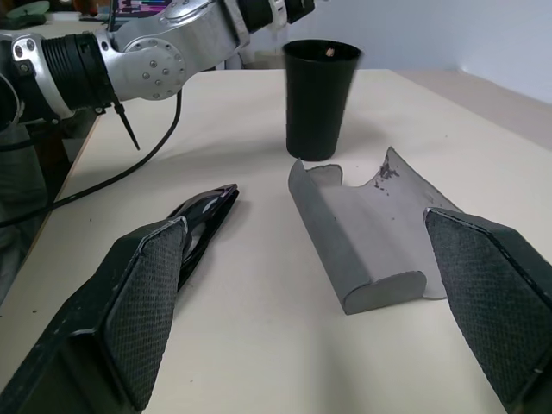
What's the depth to the spot at pixel (x=524, y=374)?
a) 15 centimetres
b) 4 centimetres
c) 10 centimetres
d) 6 centimetres
d
From the camera, how far is the spot at pixel (x=120, y=84)?
a) 29 centimetres
b) 63 centimetres
a
Depth estimate for the spot at pixel (x=90, y=144), please.
a) 61 centimetres
b) 42 centimetres
b
what is distance of the spot at pixel (x=296, y=199) to the camera
a) 33 centimetres
b) 47 centimetres
a
What is the depth value of the spot at pixel (x=476, y=249)?
a) 8 centimetres
b) 18 centimetres
c) 5 centimetres
d) 12 centimetres
a
